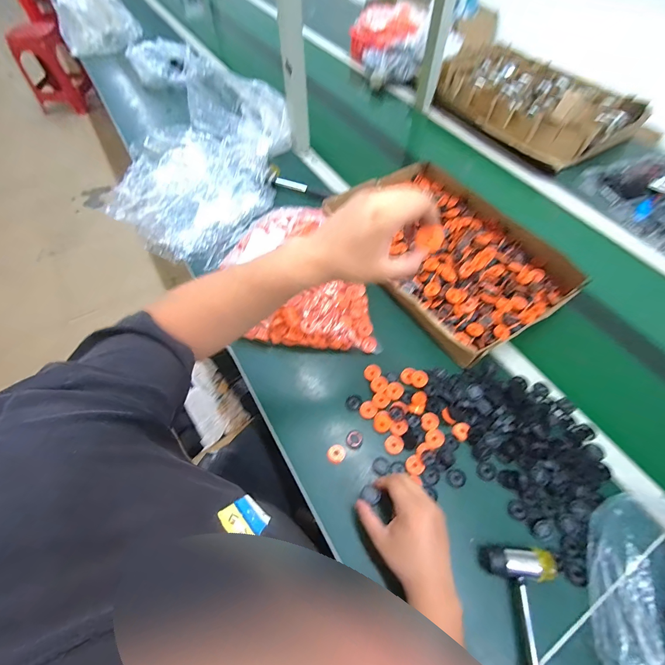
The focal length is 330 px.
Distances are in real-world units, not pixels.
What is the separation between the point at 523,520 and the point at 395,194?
46.5 centimetres

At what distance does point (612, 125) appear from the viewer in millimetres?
877

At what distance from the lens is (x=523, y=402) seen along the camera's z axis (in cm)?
52.5

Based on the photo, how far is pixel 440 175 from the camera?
795mm

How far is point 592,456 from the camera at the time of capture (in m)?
0.487

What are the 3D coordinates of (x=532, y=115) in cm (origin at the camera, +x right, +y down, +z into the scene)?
(53.3, -57.9, 87.2)

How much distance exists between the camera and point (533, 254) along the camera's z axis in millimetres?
676

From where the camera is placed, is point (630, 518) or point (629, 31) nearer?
point (630, 518)

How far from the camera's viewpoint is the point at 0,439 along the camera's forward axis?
177 millimetres

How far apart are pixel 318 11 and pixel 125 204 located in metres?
1.519

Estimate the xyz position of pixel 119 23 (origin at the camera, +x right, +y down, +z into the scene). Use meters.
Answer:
(-0.821, -1.191, 1.259)

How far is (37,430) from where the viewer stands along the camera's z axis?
191mm

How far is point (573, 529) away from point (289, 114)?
1004mm

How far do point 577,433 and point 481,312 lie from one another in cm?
23.8

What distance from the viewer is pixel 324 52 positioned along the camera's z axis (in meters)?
1.218

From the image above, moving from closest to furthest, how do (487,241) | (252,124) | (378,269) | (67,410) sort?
(67,410)
(378,269)
(487,241)
(252,124)

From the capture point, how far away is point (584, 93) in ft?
3.147

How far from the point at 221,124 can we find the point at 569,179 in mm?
903

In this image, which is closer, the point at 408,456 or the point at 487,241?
the point at 408,456

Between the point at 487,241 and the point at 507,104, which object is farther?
the point at 507,104

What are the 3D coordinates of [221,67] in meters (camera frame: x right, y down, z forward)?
(-0.409, -0.980, 1.207)

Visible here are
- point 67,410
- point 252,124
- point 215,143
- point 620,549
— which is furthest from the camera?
point 252,124

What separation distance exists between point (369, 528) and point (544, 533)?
0.802ft
